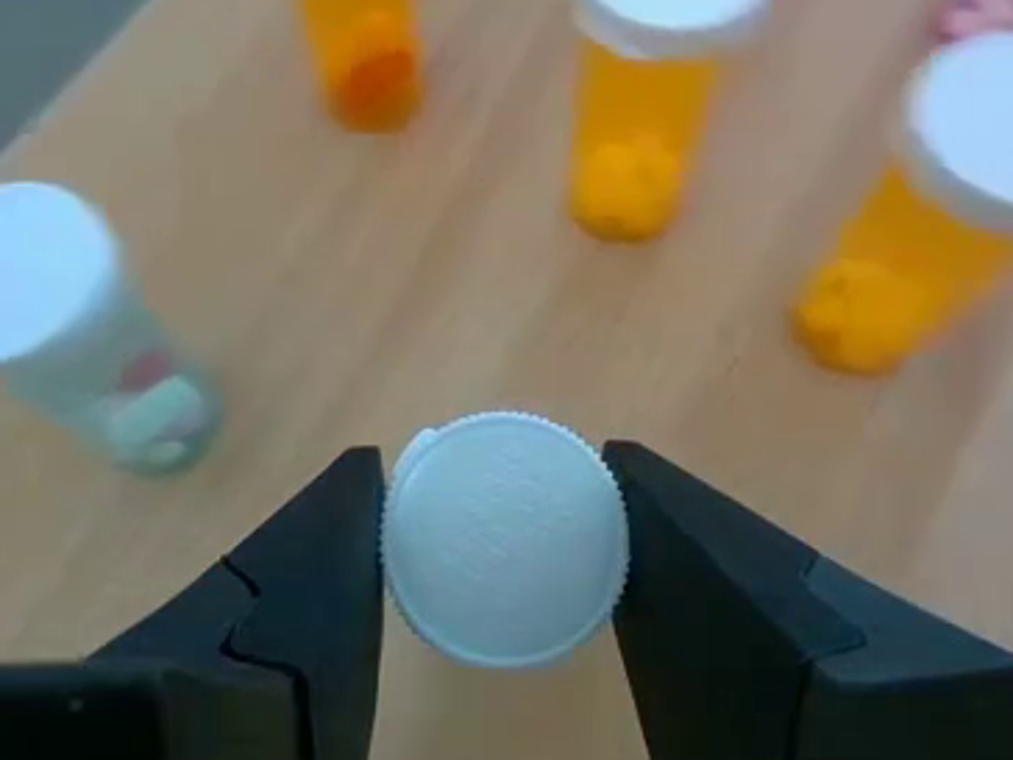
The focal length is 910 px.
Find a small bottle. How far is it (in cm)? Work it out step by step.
Position in the image: (505, 535)
Opposite edges: (506, 413), (506, 666)
Span in the image = 666 − 413 = 253 px
True span ≈ 2.5 cm
Distance from the camera = focal length × true span / span in the image = 910 × 2.5 / 253 = 9.0 cm
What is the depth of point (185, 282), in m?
0.181
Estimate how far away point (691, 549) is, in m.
0.077
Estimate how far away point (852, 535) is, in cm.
15.2
